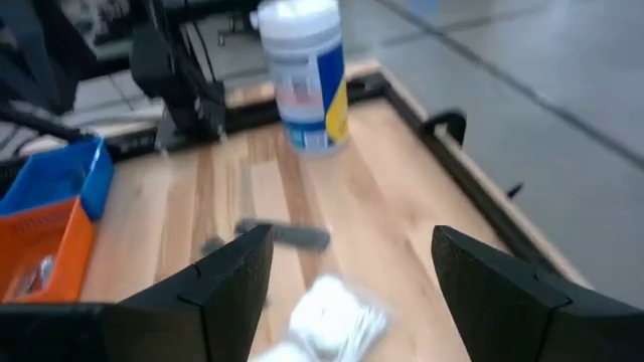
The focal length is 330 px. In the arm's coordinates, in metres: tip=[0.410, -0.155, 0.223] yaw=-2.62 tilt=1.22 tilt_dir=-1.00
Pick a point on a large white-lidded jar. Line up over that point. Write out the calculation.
Large white-lidded jar: pixel (303, 74)
Spot straight below the gripper: below the image
Gap right in the image ≈ -0.047 m
Gap up in the image ≈ 0.340 m
Image right, in the arm's axes = (cos(yaw), sin(yaw)) = (cos(-2.62), sin(-2.62)) = (-0.867, -0.498)
Image up, in the arm's axes = (-sin(yaw), cos(yaw)) = (0.498, -0.867)
Move = gap right × image right + gap up × image up = -0.047 × (-0.867, -0.498) + 0.340 × (0.498, -0.867) = (0.210, -0.271) m
Target = tip + move = (0.410, -0.155) + (0.210, -0.271) = (0.620, -0.426) m
Distance to move = √(0.210² + (-0.271)²) = 0.343 m
Lined up before moving (within 0.02 m)? 0.343 ≥ 0.02, so no
